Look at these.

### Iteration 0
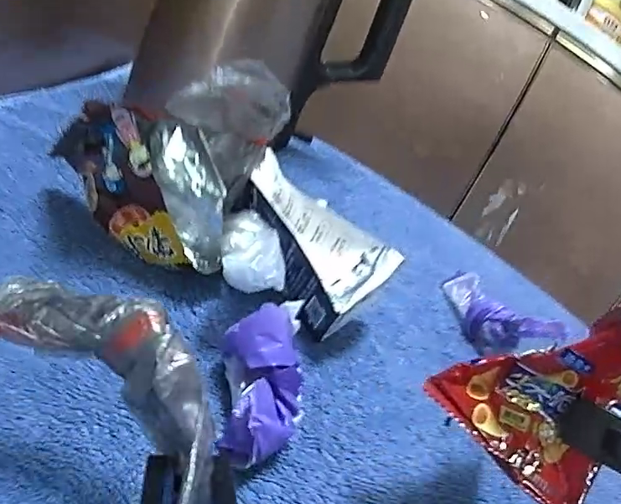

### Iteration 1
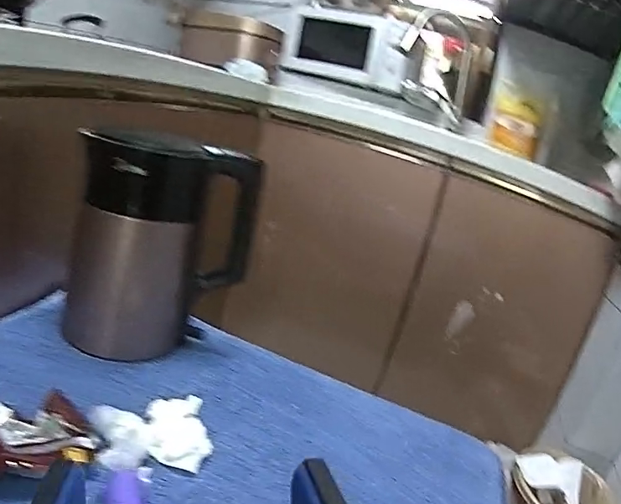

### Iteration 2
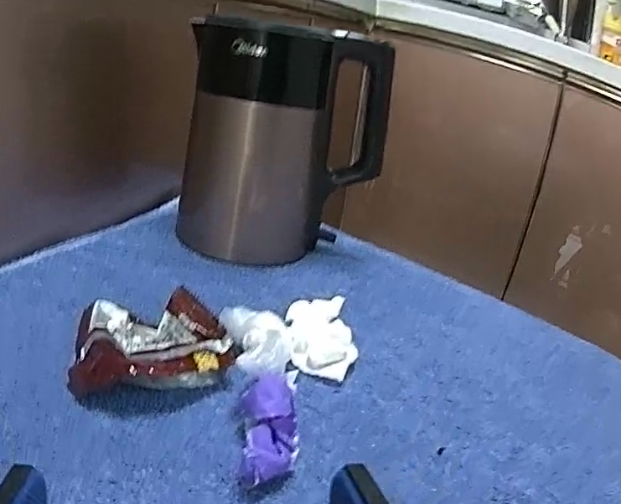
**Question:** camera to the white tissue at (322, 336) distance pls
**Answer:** The depth is 39.0 centimetres.

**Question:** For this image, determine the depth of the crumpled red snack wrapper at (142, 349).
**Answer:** The camera is 33.9 centimetres from the crumpled red snack wrapper at (142, 349).

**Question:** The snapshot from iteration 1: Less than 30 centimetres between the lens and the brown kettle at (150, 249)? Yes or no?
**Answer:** no

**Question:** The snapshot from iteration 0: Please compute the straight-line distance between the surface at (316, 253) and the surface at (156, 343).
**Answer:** Best guess: 15.6 centimetres.

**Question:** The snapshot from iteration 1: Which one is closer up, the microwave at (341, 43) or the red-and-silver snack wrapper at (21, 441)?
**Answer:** I'd say the red-and-silver snack wrapper.

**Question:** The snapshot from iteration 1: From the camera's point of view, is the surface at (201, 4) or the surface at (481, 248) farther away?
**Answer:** Looks like the surface at (201, 4).

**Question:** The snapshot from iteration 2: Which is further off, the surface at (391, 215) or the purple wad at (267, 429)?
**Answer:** The surface at (391, 215) sits farther back.

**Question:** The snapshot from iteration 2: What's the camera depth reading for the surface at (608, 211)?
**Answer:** About 102.2 centimetres.

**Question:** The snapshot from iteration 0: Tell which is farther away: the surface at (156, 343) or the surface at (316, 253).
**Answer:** That would be the surface at (316, 253).

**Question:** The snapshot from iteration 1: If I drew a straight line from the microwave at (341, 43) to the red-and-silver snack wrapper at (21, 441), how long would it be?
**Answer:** approx 162.3 centimetres

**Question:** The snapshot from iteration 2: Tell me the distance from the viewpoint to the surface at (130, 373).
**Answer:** Looks like 29.9 centimetres.

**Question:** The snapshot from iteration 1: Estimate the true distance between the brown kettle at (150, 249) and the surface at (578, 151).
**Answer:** Roughly 147.3 centimetres.

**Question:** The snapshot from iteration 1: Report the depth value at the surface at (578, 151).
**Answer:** It's about 149.3 centimetres away.

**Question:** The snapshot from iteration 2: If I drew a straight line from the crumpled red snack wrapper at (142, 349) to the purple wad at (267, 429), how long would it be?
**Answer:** ~11.6 centimetres

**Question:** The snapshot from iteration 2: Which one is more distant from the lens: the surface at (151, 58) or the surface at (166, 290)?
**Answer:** The surface at (151, 58) sits farther back.

